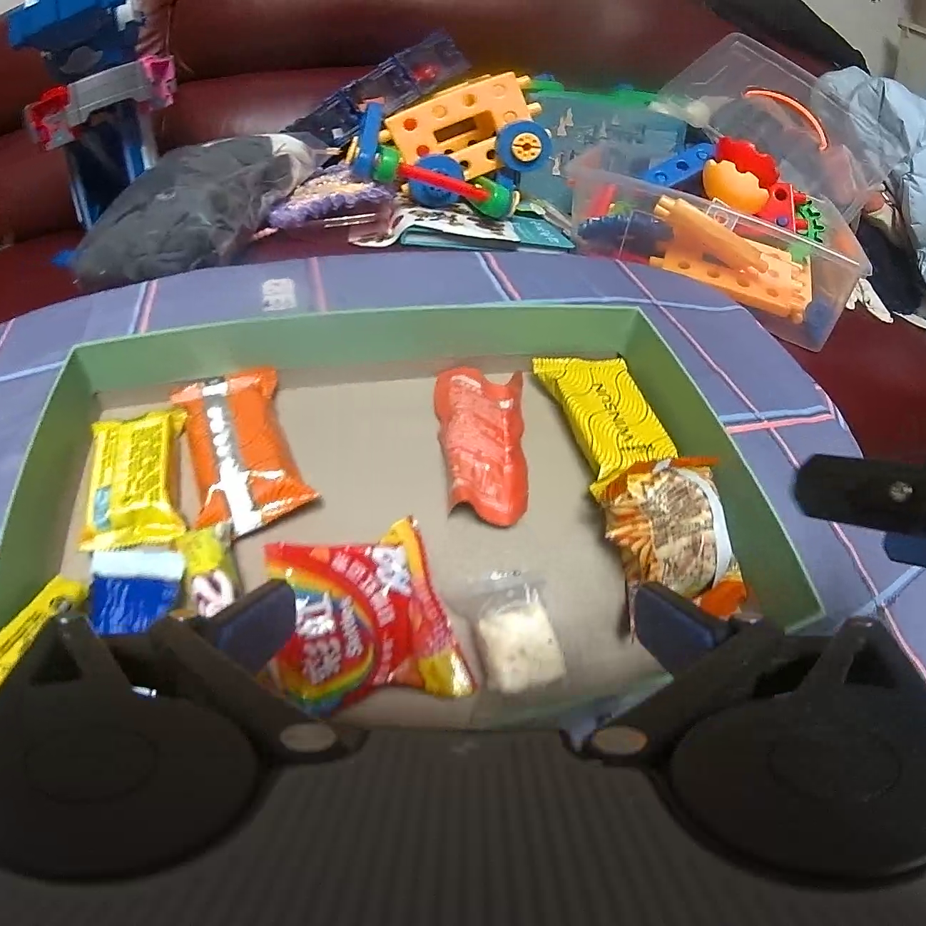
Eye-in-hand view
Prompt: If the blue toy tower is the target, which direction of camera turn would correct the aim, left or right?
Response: left

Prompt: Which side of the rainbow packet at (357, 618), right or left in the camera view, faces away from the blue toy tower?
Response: right

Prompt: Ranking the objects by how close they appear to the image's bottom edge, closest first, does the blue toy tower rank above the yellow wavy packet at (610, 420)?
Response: no

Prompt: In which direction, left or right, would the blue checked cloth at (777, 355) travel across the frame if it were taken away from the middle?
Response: right

